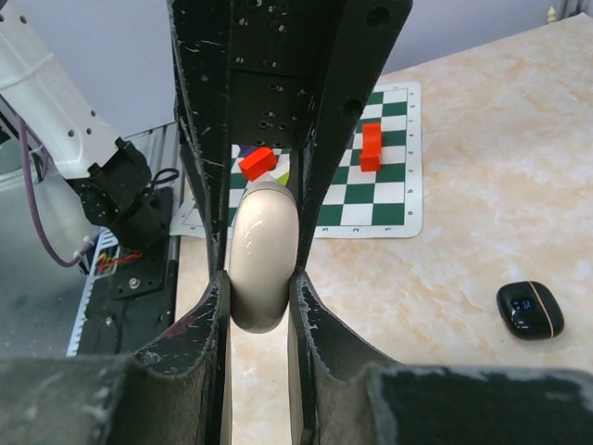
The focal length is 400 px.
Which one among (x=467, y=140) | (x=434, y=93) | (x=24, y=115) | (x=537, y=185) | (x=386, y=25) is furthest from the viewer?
(x=434, y=93)

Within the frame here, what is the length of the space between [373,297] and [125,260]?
1.080 ft

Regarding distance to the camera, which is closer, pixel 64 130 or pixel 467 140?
pixel 64 130

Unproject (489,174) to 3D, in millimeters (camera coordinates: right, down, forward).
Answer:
(232, -57, 492)

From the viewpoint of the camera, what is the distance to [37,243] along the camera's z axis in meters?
0.613

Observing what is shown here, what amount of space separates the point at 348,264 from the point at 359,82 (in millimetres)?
323

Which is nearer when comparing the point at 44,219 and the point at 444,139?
the point at 444,139

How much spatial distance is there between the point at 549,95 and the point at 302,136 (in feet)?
1.792

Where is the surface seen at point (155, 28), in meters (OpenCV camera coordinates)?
(-0.235, -0.322, 0.653)

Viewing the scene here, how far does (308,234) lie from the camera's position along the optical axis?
0.166 m

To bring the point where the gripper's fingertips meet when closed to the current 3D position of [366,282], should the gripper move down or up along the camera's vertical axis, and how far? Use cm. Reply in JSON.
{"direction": "down", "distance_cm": 4.2}

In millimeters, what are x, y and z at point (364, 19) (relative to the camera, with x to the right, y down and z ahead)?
(22, -66, 131)

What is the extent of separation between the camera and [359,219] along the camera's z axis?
0.492m

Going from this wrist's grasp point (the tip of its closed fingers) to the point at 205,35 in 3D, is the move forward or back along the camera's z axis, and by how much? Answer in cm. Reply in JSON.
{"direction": "back", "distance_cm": 1.8}

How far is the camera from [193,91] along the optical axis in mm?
141

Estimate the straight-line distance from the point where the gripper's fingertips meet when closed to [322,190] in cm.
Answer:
4.3

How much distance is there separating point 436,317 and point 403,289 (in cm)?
4.3

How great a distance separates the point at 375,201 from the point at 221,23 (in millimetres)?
397

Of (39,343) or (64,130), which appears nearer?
(64,130)

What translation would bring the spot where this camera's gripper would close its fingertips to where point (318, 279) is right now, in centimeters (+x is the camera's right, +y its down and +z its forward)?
(3.5, 4.2, 29.8)

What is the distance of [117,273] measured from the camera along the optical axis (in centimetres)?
51.6

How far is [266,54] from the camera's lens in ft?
0.507

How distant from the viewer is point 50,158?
2.456ft

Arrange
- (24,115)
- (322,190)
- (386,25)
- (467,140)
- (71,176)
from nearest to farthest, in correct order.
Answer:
(386,25), (322,190), (24,115), (71,176), (467,140)

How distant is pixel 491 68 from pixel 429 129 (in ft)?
0.579

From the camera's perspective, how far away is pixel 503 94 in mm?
593

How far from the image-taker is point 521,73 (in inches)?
24.20
